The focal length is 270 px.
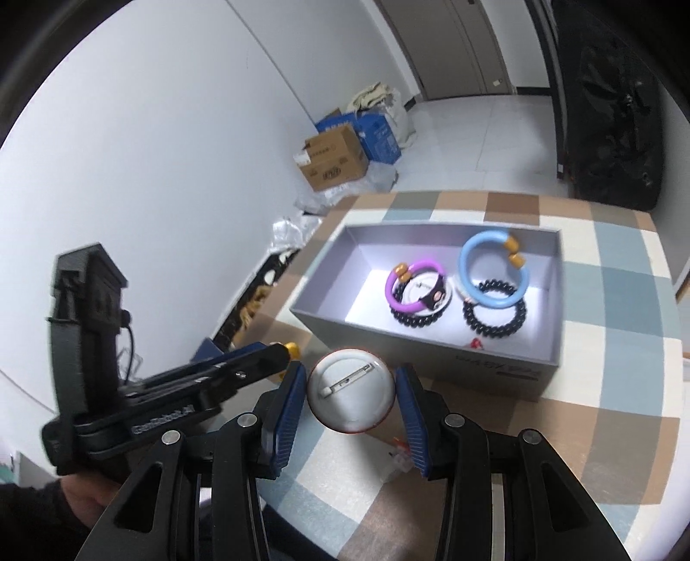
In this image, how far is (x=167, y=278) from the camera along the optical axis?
2.643 feet

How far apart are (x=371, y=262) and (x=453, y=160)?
3.821 ft

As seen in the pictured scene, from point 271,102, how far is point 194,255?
78.3 centimetres

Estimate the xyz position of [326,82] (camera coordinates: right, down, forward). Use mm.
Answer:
(-148, -1249, 1148)

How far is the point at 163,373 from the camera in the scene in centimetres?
16.1

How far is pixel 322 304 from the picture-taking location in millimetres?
224

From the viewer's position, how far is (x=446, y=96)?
1.76m

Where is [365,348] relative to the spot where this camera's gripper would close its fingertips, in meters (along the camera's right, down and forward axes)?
(0.008, -0.003, 0.052)

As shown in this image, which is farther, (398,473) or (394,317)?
(394,317)

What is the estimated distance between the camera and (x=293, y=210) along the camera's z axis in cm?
119.6

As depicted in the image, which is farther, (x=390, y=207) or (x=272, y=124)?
(x=272, y=124)

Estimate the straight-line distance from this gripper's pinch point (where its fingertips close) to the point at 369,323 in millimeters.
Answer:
109

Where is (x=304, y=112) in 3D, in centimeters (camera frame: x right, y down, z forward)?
(-24.6, -95.6, 109.7)

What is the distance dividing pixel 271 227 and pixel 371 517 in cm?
115.3

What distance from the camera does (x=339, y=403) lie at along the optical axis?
4.24 inches

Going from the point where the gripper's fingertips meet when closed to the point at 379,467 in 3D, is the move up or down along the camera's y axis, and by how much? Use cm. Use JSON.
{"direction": "down", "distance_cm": 7.8}

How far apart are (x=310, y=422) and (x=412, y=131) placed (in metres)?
1.71

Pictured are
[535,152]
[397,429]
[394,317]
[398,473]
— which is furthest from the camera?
[535,152]

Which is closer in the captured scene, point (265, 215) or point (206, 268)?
point (206, 268)

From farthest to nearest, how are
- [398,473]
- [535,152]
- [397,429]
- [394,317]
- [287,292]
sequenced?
[535,152]
[287,292]
[394,317]
[397,429]
[398,473]

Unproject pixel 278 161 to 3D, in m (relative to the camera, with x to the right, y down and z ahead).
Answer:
(-0.338, -0.631, 1.066)

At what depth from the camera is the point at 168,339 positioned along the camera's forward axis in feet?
2.77

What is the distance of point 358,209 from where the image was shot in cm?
36.1

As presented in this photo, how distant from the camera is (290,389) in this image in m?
0.09

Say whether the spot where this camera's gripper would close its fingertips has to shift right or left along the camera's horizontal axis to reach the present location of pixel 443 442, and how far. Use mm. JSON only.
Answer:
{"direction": "right", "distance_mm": 25}

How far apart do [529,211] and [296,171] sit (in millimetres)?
1161

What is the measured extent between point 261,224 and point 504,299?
1088mm
